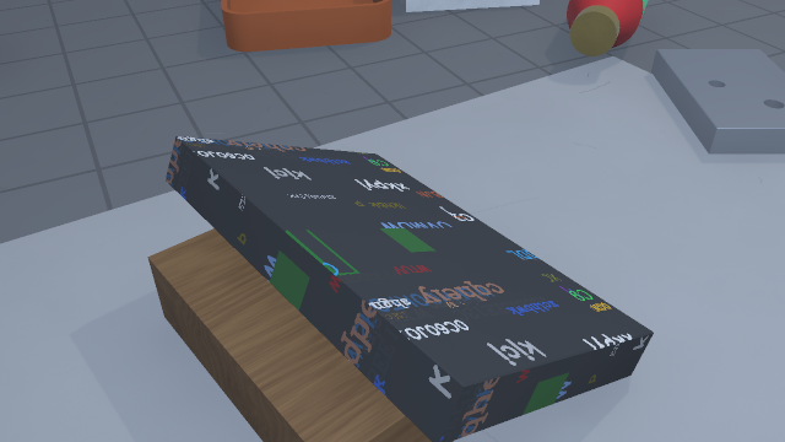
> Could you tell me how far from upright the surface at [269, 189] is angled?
Roughly 65°
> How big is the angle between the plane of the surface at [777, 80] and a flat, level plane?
Roughly 0°
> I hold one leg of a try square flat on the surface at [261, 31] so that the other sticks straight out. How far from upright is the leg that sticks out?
Roughly 90°
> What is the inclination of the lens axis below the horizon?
Roughly 37°
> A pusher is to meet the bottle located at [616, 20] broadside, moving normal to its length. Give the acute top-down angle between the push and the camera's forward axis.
Roughly 67°
